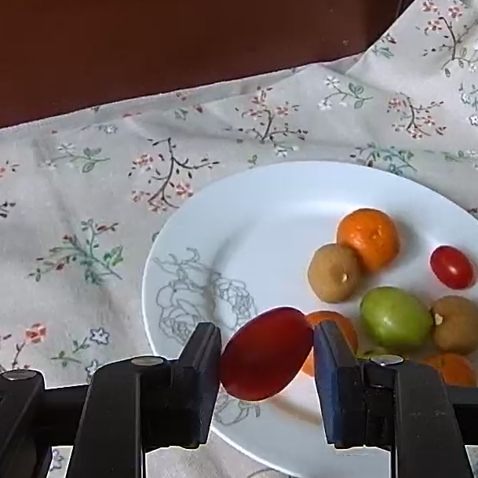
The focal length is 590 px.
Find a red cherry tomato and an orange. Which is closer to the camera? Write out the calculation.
Red cherry tomato: pixel (268, 348), depth ~ 14.4 cm
Orange: pixel (369, 231), depth ~ 29.7 cm
Depths: 14.4 < 29.7
Answer: red cherry tomato
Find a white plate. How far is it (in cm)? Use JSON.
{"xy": [229, 260], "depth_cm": 30.3}
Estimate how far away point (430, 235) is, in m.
0.336
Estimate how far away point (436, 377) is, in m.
0.097
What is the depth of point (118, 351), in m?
0.257
